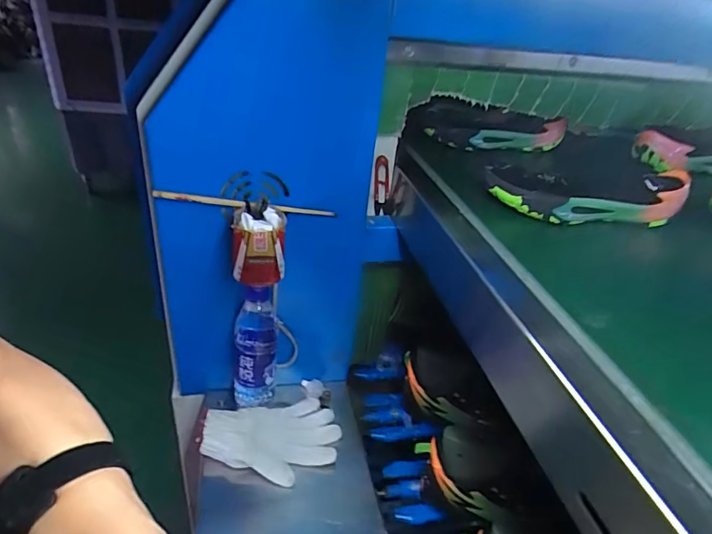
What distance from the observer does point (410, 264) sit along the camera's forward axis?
752 millimetres

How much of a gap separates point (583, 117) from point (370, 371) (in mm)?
562

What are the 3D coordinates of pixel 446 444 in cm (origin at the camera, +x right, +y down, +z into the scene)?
(12.0, 23.6, 63.6)

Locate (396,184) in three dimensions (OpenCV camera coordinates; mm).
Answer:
(57, -118, 685)

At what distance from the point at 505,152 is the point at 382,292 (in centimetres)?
30.4

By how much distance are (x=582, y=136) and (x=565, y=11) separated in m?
0.256

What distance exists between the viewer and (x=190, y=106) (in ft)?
3.447

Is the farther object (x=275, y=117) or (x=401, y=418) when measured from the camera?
(x=275, y=117)

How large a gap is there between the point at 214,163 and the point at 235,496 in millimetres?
751

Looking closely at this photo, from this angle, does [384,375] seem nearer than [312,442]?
No

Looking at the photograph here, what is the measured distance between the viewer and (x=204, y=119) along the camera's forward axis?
1.064m

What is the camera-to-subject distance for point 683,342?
422 millimetres

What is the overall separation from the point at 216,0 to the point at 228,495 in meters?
0.762

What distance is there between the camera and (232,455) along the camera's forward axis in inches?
26.15

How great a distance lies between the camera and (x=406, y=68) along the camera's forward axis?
2.022 feet

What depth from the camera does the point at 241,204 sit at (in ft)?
2.037

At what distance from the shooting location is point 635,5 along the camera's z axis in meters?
0.782

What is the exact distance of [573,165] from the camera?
88.3cm

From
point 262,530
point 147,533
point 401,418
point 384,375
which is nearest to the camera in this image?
point 147,533

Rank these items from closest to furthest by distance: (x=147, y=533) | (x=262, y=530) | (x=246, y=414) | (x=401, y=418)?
(x=147, y=533)
(x=262, y=530)
(x=246, y=414)
(x=401, y=418)

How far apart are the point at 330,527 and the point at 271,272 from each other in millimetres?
343

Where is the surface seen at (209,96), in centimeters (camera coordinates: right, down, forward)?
(-30.5, -35.7, 100.2)

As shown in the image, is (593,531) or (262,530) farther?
(262,530)
